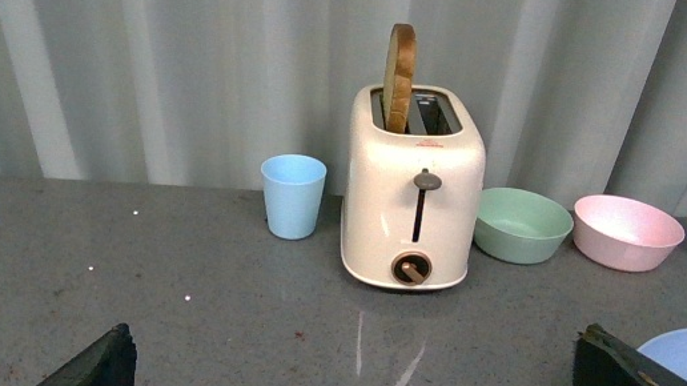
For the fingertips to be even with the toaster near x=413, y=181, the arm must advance 36 cm.
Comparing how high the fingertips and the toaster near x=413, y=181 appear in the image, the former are lower.
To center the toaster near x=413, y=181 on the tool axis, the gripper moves 9 cm right and 13 cm down.
